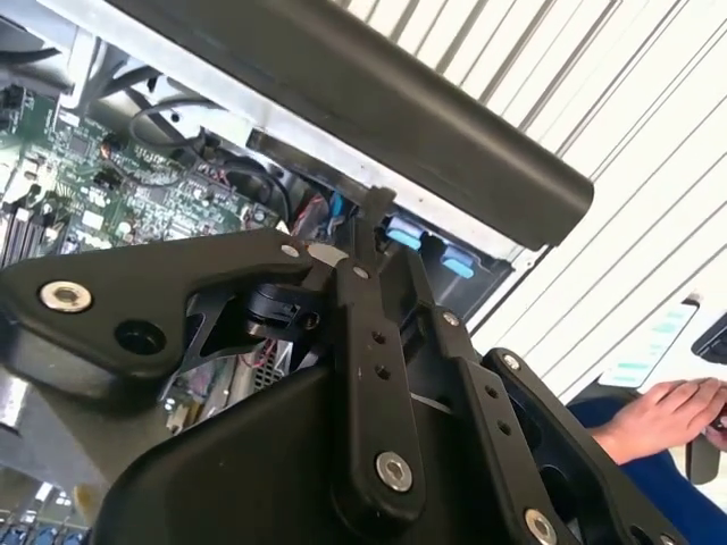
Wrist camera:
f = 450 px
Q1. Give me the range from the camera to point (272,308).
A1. 106 millimeters

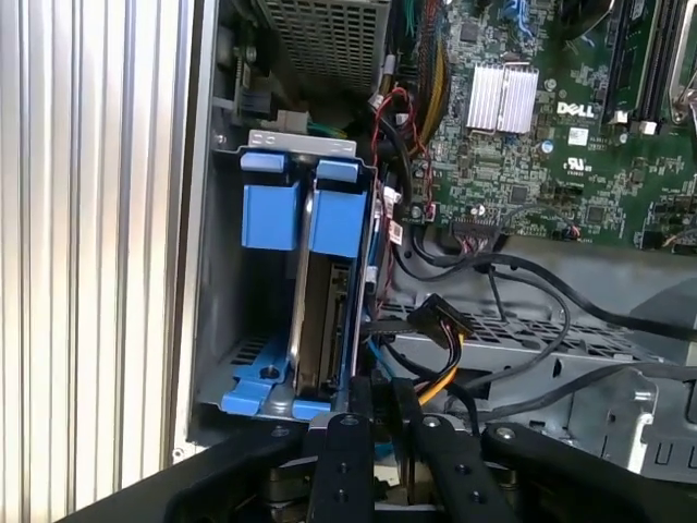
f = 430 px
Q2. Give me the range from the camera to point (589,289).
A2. 334 millimeters

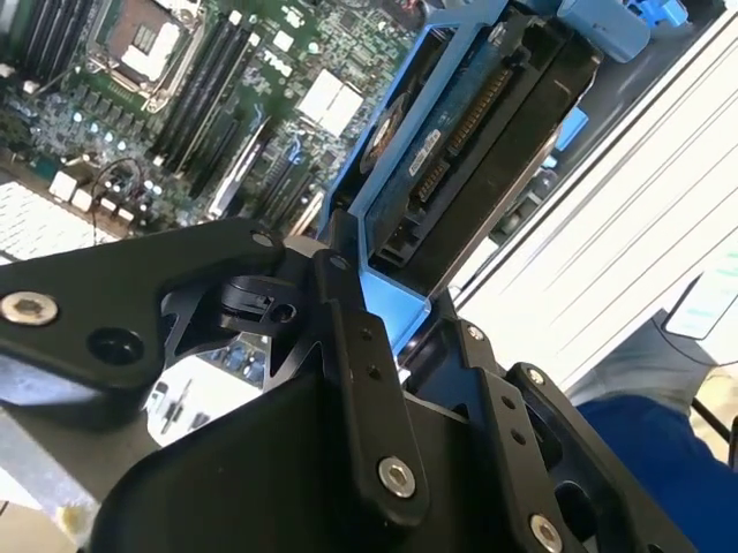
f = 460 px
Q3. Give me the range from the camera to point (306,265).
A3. 114 millimeters

